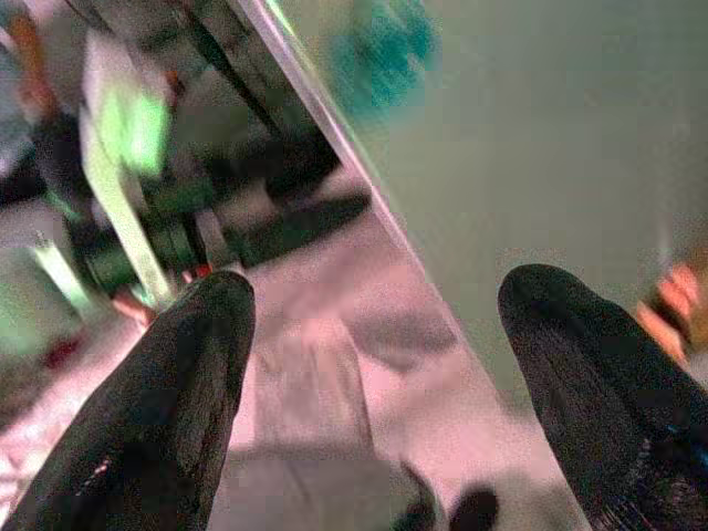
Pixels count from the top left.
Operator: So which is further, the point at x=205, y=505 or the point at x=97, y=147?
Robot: The point at x=97, y=147
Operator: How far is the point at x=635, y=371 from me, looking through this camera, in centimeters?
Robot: 6.4 centimetres
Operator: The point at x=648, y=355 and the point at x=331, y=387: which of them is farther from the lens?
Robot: The point at x=331, y=387
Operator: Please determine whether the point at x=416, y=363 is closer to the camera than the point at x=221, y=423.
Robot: Nope
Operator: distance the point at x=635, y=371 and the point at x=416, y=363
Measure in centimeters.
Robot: 88.8 centimetres
